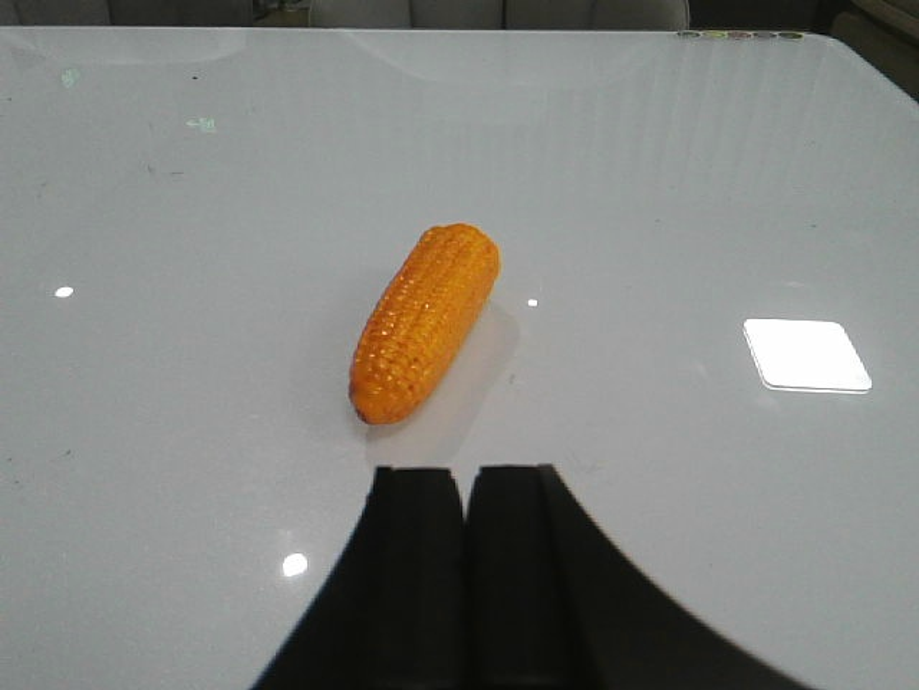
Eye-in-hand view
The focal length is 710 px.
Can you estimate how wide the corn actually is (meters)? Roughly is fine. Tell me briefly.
Just about 0.04 m.
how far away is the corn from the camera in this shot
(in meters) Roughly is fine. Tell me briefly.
Around 0.32 m.
